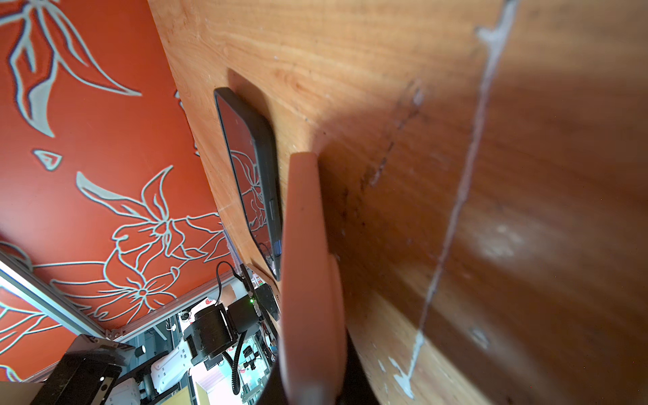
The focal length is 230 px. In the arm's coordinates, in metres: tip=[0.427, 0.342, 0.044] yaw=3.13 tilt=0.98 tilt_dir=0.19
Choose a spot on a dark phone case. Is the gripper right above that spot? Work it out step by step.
Dark phone case: pixel (260, 128)
Going straight down, the gripper lands at: (360, 290)
Error right in the image ≈ -0.082 m
Error up in the image ≈ 0.049 m
Image right, in the arm's axes = (cos(yaw), sin(yaw)) = (cos(3.13), sin(3.13)) = (-1.000, 0.012)
Image up, in the arm's axes = (-sin(yaw), cos(yaw)) = (-0.012, -1.000)
Move = error right * image right + error up * image up = -0.082 * (-1.000, 0.012) + 0.049 * (-0.012, -1.000) = (0.081, -0.050) m
Target = tip + move = (0.427, 0.342) + (0.081, -0.050) = (0.508, 0.292) m
Length of the move = sqrt(0.081^2 + (-0.050)^2) = 0.095 m
Lined up (within 0.02 m)? 0.095 >= 0.02, so no
